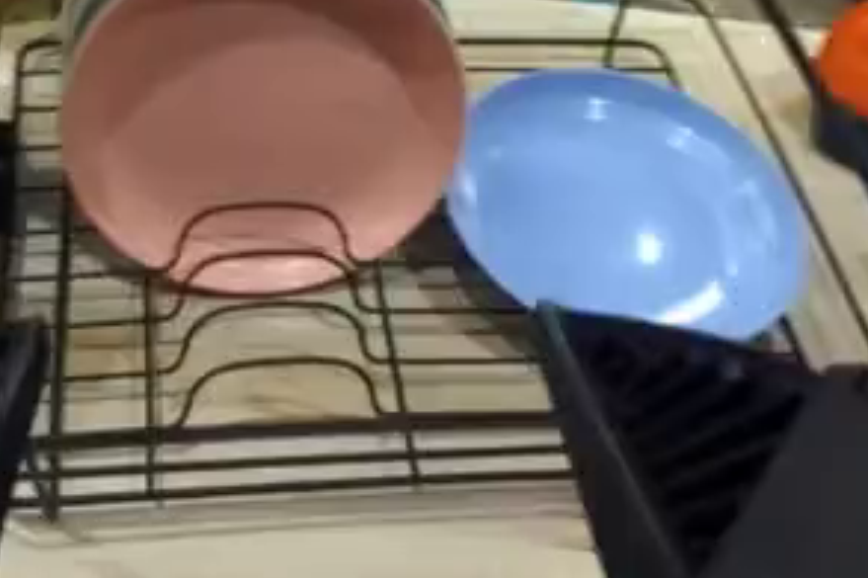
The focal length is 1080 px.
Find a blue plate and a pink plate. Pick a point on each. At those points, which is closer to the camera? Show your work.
Blue plate: at (623, 206), depth ≈ 54.8 cm
Pink plate: at (268, 93), depth ≈ 47.2 cm
Comparison: 47.2 < 54.8
Closer: pink plate
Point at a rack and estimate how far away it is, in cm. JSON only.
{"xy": [354, 383], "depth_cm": 49.4}
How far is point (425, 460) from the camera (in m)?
0.470
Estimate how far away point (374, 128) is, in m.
0.486
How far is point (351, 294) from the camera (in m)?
0.524
